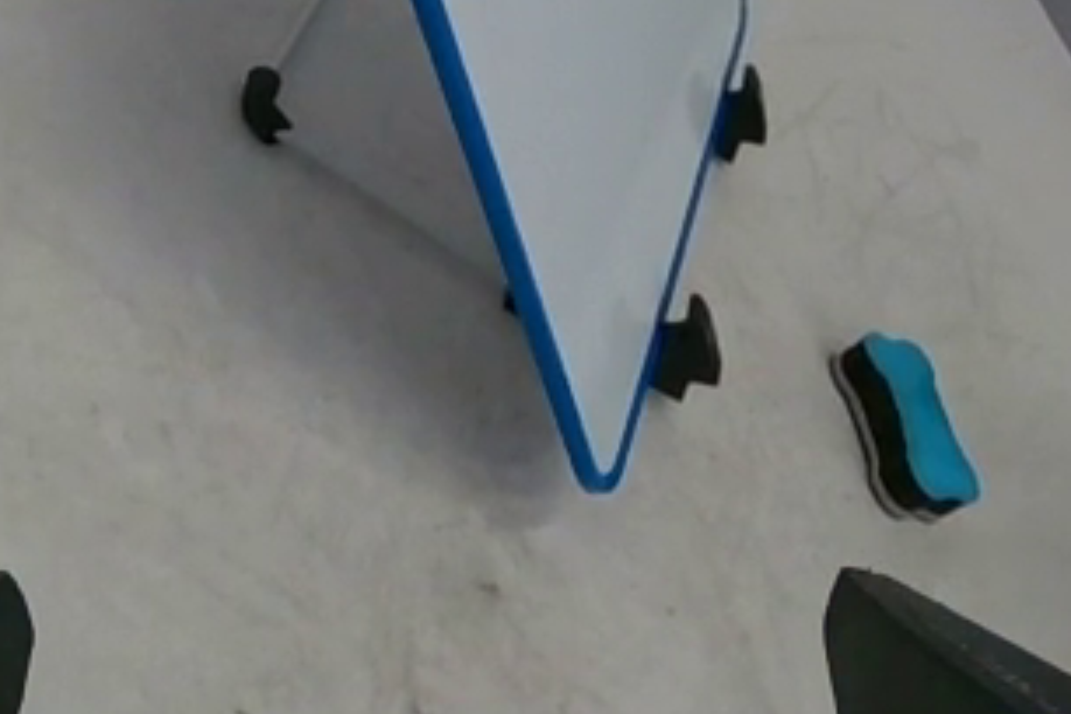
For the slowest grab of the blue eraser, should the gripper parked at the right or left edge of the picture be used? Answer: left
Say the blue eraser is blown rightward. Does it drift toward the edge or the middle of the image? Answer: the edge
